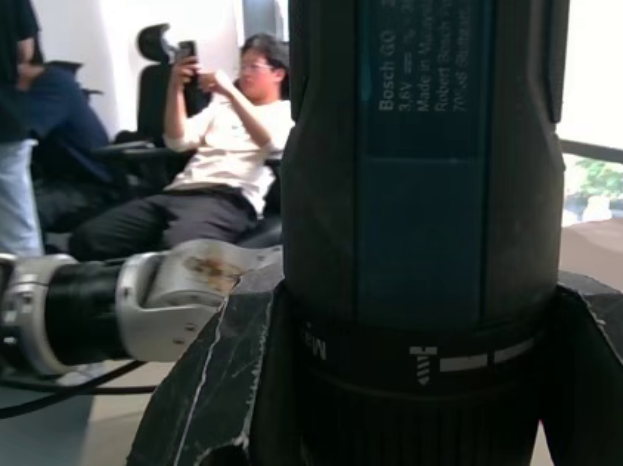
For this image, determine the depth of the point at (374, 423). [millimeters] Around 76 mm
What is the depth value of the point at (399, 202)? [millimeters] Around 66 mm
Camera-to-point at (548, 40) range? [millimeters] Around 63 mm
What depth would a depth sensor at the camera report for the point at (386, 133)? [millimeters] Around 65 mm
What's the range from the camera to the point at (58, 362)? [millimeters] Around 329 mm
